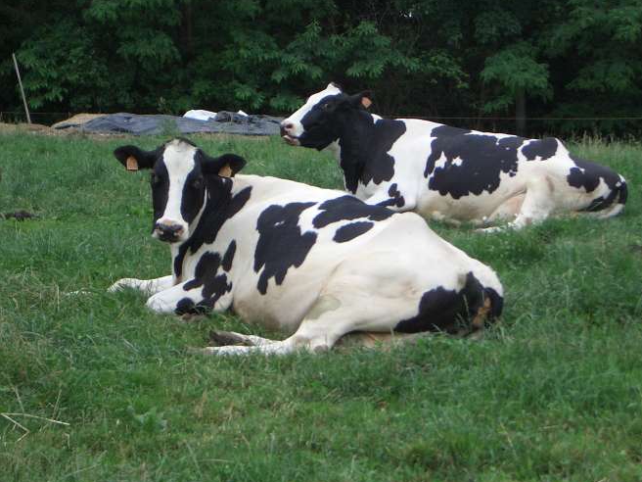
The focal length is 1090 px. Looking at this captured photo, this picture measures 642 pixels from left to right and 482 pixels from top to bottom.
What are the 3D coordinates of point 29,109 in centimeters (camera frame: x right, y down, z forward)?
(-735, -332, 2749)

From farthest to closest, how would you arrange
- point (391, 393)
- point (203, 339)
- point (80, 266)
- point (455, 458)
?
1. point (80, 266)
2. point (203, 339)
3. point (391, 393)
4. point (455, 458)

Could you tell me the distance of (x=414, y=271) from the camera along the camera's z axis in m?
6.00

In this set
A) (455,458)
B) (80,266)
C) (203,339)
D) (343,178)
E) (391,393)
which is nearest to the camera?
(455,458)

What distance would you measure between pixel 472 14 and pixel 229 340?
23347mm

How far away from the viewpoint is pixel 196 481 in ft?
13.7

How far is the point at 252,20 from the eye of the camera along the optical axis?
28899mm

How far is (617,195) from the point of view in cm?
1011

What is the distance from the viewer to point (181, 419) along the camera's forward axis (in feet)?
16.1

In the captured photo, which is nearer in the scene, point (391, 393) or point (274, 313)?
point (391, 393)

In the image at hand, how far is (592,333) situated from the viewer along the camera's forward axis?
19.5 ft

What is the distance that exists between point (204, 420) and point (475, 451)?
4.21 ft

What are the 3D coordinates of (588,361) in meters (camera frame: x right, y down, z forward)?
(1.30, 0.59, 5.31)

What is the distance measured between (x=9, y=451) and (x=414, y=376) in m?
1.93

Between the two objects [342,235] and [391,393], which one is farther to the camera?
[342,235]

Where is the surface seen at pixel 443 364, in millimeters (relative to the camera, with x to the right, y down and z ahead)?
(616, 621, 5467)

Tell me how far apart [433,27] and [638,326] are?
77.7 ft

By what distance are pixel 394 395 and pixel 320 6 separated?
2532 centimetres

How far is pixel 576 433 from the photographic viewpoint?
465 cm

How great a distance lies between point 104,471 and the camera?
4230mm

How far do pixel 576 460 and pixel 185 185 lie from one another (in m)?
3.66

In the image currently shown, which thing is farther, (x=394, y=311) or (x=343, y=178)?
(x=343, y=178)

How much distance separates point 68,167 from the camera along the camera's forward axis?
12515 mm
